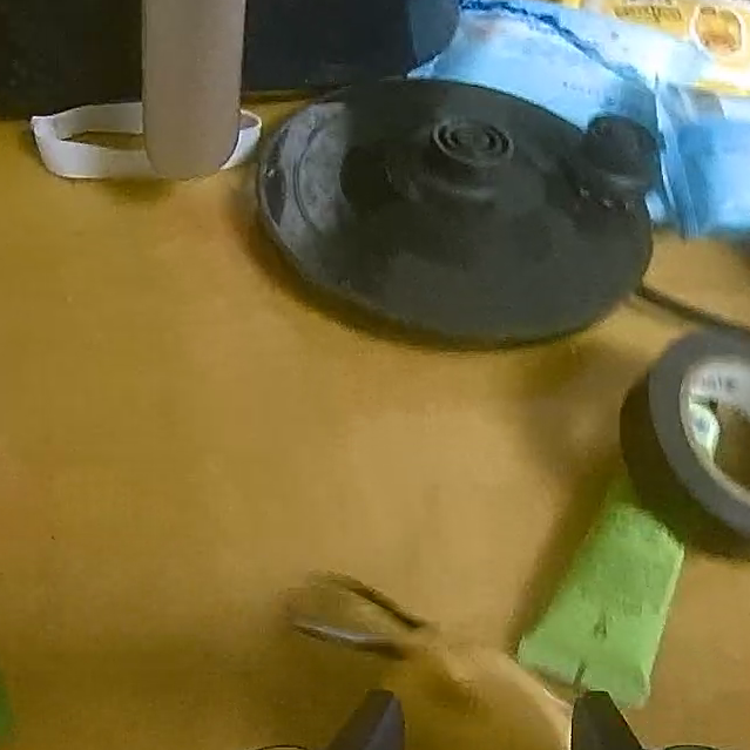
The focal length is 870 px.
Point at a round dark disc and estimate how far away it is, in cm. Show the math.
Pixel: (447, 210)
Edge pixels: (259, 168), (649, 256)
Span in the image = sqrt((649 - 259)^2 + (256 - 168)^2) = 400 px
True span: about 13.8 cm
Distance = focal length * true span / span in the image = 870 * 13.8 / 400 = 30.0 cm
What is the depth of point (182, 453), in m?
0.227
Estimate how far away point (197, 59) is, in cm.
22.0
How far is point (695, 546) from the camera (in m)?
0.234
